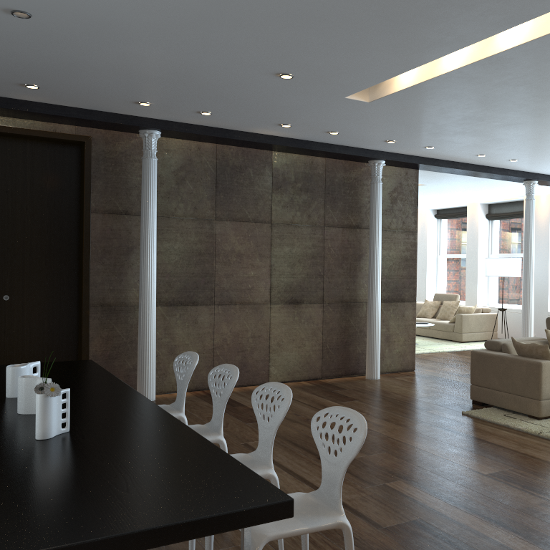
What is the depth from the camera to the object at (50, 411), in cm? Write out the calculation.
Edges: (51, 382), (51, 438)
Physical span across the line of sight ≈ 23.1 cm
Span in the image = 438 - 382 = 56 px
Focal length ≈ 640 px
Depth = focal length · physical span / span in the image = 640 · 23.1 / 56 = 264.0 cm
